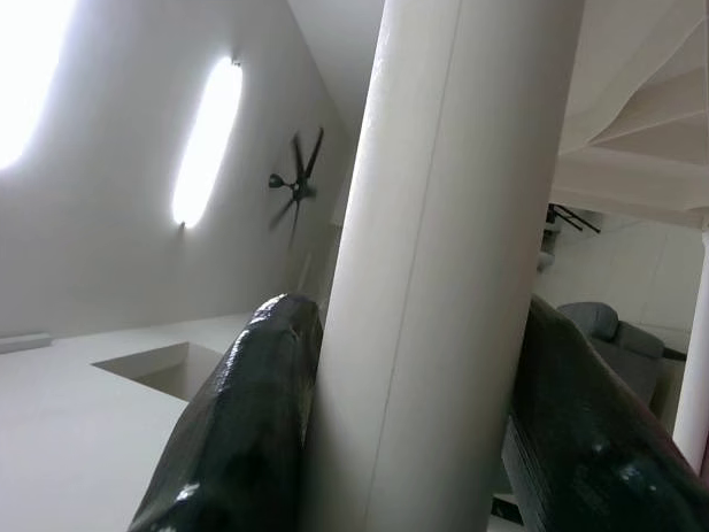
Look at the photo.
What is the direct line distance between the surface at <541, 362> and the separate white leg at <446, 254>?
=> 2.0 cm
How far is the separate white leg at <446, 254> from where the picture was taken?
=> 6.5 cm
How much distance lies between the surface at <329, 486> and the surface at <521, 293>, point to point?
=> 3.9 cm
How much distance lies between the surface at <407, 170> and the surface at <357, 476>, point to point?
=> 4.3 cm
